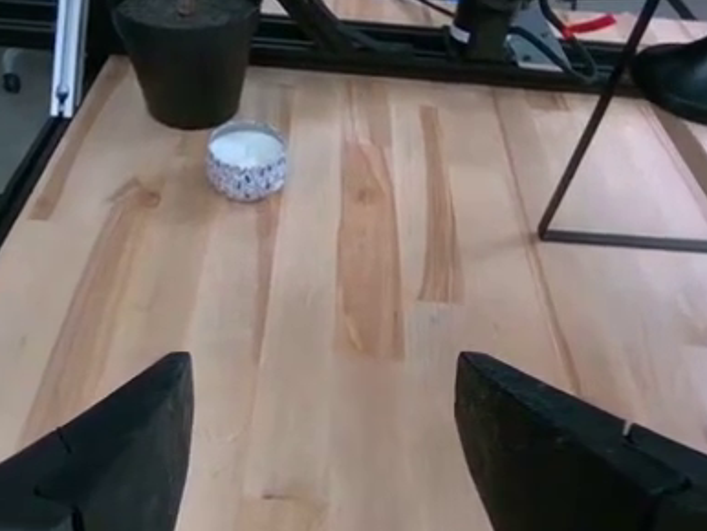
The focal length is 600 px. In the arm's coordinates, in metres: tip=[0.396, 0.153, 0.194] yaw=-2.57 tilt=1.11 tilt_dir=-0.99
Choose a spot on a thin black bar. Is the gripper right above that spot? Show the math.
Thin black bar: pixel (587, 140)
Going straight down, the gripper lands: below the picture
Offset right in the picture ≈ 0.179 m
Offset up in the picture ≈ 0.261 m
Picture right, in the arm's axes = (cos(yaw), sin(yaw)) = (cos(-2.57), sin(-2.57)) = (-0.841, -0.541)
Picture up, in the arm's axes = (-sin(yaw), cos(yaw)) = (0.541, -0.841)
Move = offset right * picture right + offset up * picture up = 0.179 * (-0.841, -0.541) + 0.261 * (0.541, -0.841) = (-0.009, -0.316) m
New position = tip + move = (0.396, 0.153) + (-0.009, -0.316) = (0.387, -0.163) m
Length of the move = sqrt((-0.009)^2 + (-0.316)^2) = 0.316 m
Lined up (within 0.02 m)? 0.316 >= 0.02, so no
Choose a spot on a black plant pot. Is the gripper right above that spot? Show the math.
Black plant pot: pixel (187, 39)
Going straight down, the gripper lands: below the picture
Offset right in the picture ≈ -0.081 m
Offset up in the picture ≈ 0.365 m
Picture right, in the arm's axes = (cos(yaw), sin(yaw)) = (cos(-2.57), sin(-2.57)) = (-0.841, -0.541)
Picture up, in the arm's axes = (-sin(yaw), cos(yaw)) = (0.541, -0.841)
Move = offset right * picture right + offset up * picture up = -0.081 * (-0.841, -0.541) + 0.365 * (0.541, -0.841) = (0.266, -0.263) m
New position = tip + move = (0.396, 0.153) + (0.266, -0.263) = (0.662, -0.110) m
Length of the move = sqrt(0.266^2 + (-0.263)^2) = 0.374 m
Lined up (within 0.02 m)? 0.374 >= 0.02, so no
